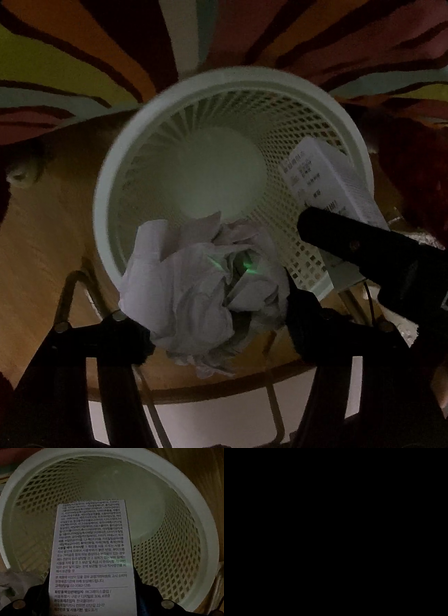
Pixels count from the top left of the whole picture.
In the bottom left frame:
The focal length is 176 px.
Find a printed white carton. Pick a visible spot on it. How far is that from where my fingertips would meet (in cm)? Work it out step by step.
Where the fingertips would meet: at (94, 575), depth ~ 12.9 cm
Printed white carton: at (91, 567), depth ~ 9.1 cm
Ahead = object depth - fingertip depth = 9.1 - 12.9 = -3.8 cm
Right of the fingertips ~ -0.2 cm
Down from the fingertips ~ -1.5 cm
Total distance = sqrt(ahead**2 + right**2 + down**2) = sqrt((-3.8)**2 + (-0.2)**2 + (-1.5)**2) = 4.1 cm
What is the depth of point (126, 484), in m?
0.36
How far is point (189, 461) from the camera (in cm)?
29.6
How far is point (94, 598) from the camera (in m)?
0.08
